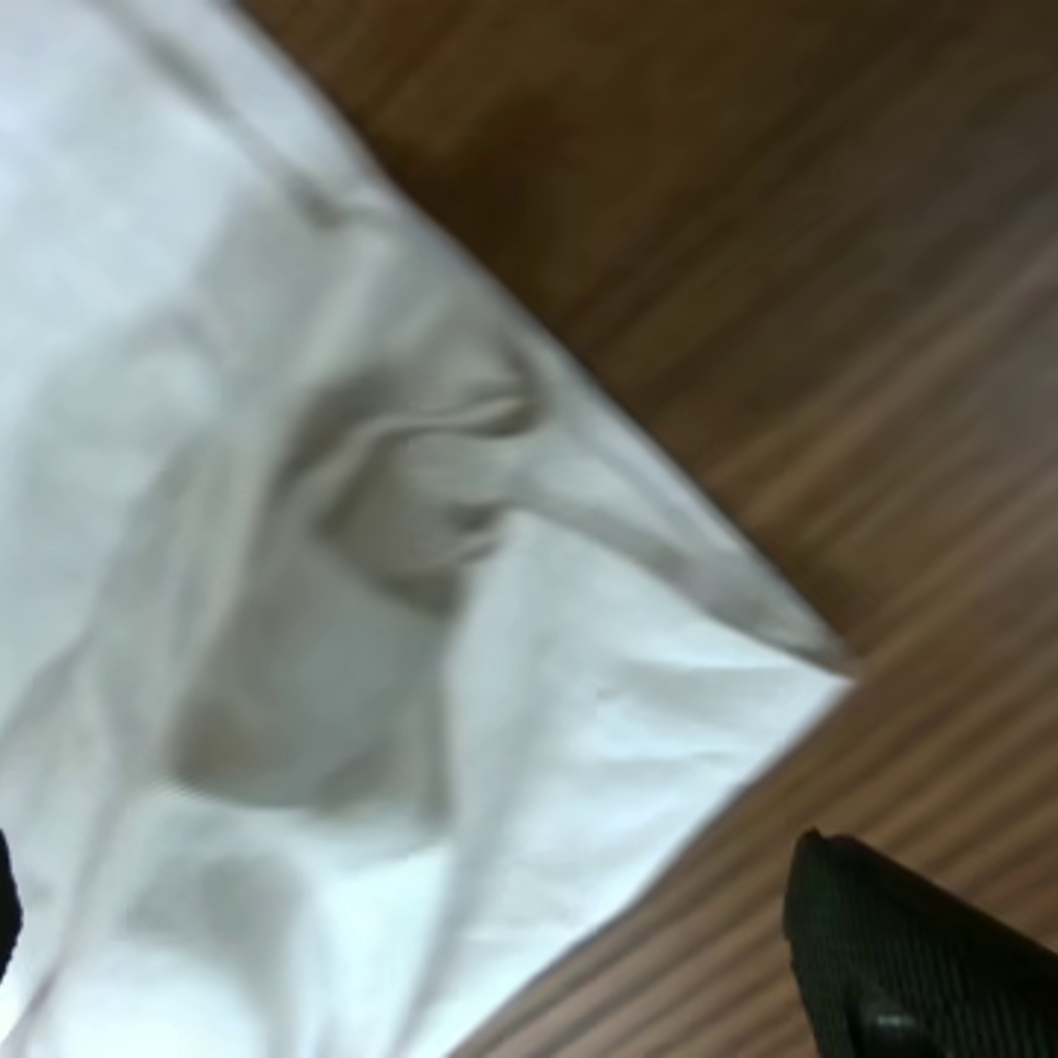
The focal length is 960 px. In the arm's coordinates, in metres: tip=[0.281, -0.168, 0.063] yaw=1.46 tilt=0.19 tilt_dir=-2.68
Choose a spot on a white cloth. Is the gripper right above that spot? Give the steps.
White cloth: at (66, 509)
Where the gripper would land: (445, 612)
Gap right in the picture ≈ -0.068 m
Gap up in the picture ≈ 0.017 m
Picture right, in the arm's axes = (cos(yaw), sin(yaw)) = (cos(1.46), sin(1.46)) = (0.111, 0.994)
Picture up, in the arm's axes = (-sin(yaw), cos(yaw)) = (-0.994, 0.111)
Move = gap right * picture right + gap up * picture up = -0.068 * (0.111, 0.994) + 0.017 * (-0.994, 0.111) = (-0.024, -0.066) m
New position = tip + move = (0.281, -0.168) + (-0.024, -0.066) = (0.257, -0.234) m
Length of the move = sqrt((-0.024)^2 + (-0.066)^2) = 0.070 m
Lined up (within 0.02 m)? 0.070 >= 0.02, so no
